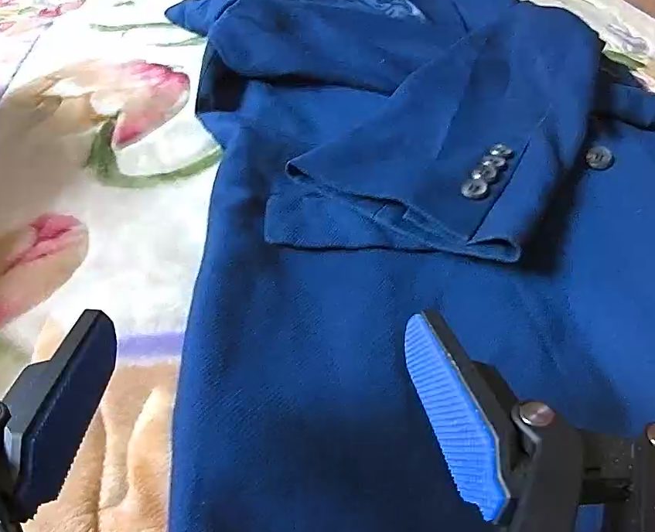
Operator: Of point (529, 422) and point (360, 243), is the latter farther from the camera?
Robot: yes
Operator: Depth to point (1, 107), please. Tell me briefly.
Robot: The depth at point (1, 107) is 30.1 cm.
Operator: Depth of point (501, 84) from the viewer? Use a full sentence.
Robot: In this image, the depth of point (501, 84) is roughly 32.6 cm.
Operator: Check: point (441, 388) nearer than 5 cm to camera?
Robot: no
